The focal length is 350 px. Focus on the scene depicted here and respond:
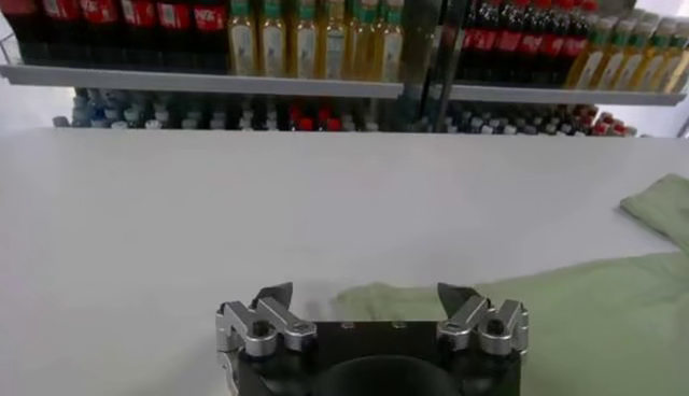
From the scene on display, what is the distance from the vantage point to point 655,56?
1.01 meters
